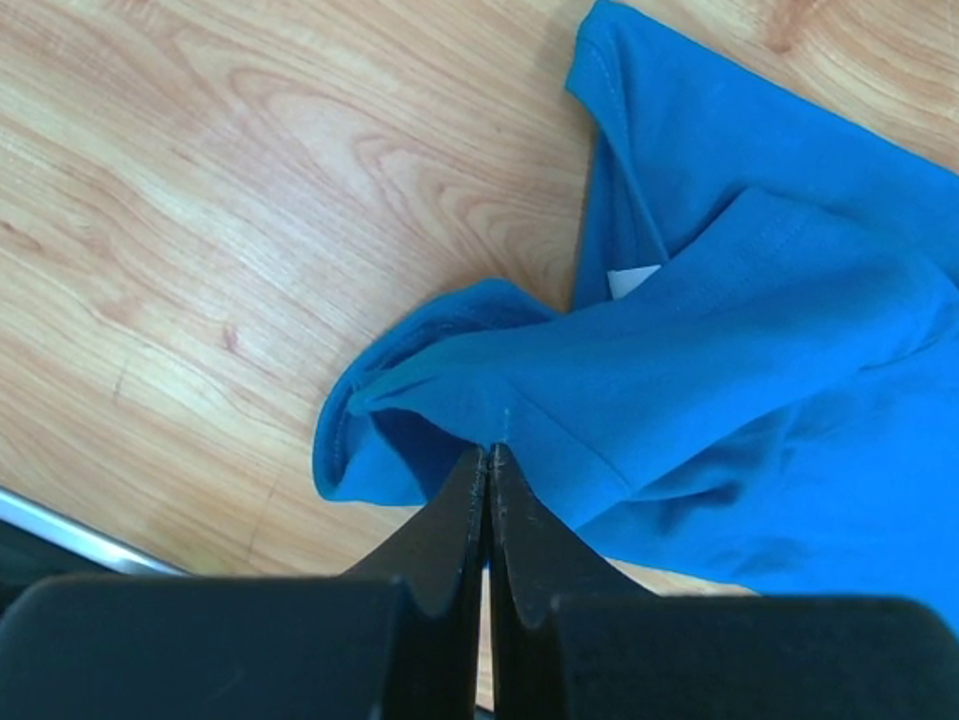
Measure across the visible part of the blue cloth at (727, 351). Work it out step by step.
Real size ≈ 17.2 cm
Opposite edges: (667, 568), (798, 98)
Size in pixels = √((798 - 667)² + (568 - 98)²) = 488 px
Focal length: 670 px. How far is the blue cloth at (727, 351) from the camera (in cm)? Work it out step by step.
Depth = focal length × real size / size in pixels = 670 × 17.2 / 488 = 23.6 cm
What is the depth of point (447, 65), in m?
0.213
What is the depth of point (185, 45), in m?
0.204
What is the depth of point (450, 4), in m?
0.208
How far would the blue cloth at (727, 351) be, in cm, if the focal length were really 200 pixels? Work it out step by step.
Depth = focal length × real size / size in pixels = 200 × 17.2 / 488 = 7.0 cm
